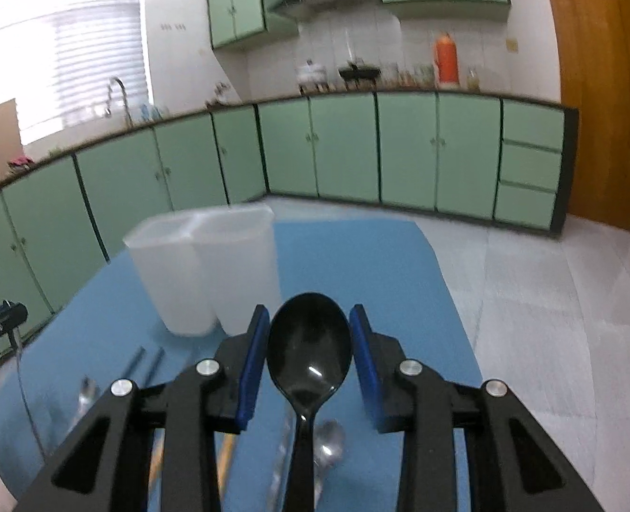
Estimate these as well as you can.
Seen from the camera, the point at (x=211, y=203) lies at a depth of 5.9 ft.
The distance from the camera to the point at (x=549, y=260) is 3.7 ft.
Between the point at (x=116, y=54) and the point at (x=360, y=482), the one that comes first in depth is the point at (x=360, y=482).
